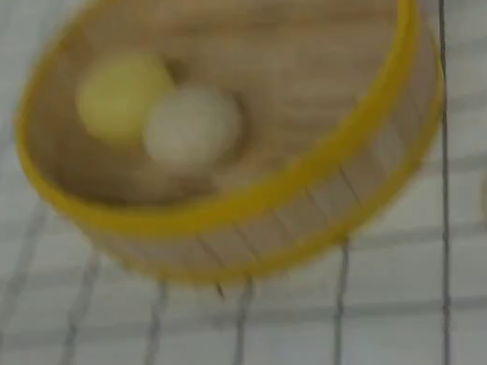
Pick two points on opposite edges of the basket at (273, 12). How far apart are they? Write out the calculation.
Actual size ≈ 19.7 cm
Edge pixels: (48, 200), (419, 15)
Size in pixels = √((419 - 48)² + (200 - 15)²) = 415 px
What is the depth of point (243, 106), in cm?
45.3
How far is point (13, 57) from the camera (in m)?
0.62
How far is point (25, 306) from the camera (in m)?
0.47
